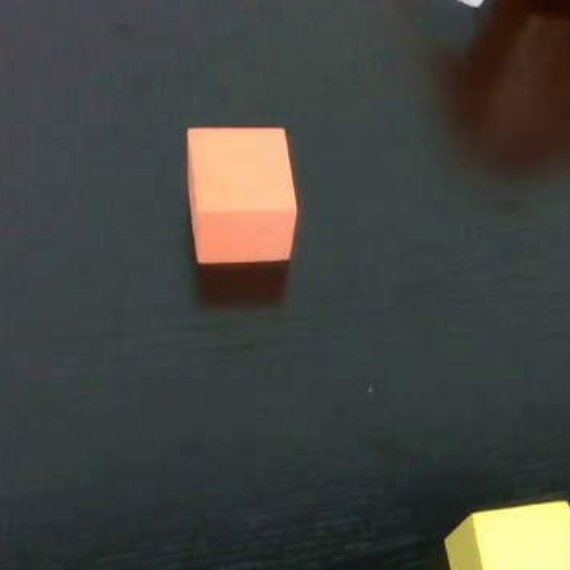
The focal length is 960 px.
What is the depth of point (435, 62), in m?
0.45
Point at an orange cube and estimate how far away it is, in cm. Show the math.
Position in the image: (241, 191)
Endpoints: (242, 128), (242, 261)
Size in pixels = 261 - 128 = 133 px
Physical size ≈ 5.1 cm
Depth = focal length · physical size / size in pixels = 960 · 5.1 / 133 = 36.8 cm
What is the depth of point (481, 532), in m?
0.32
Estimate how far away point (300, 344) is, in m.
0.38
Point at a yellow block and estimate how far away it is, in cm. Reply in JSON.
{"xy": [518, 569], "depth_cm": 31.5}
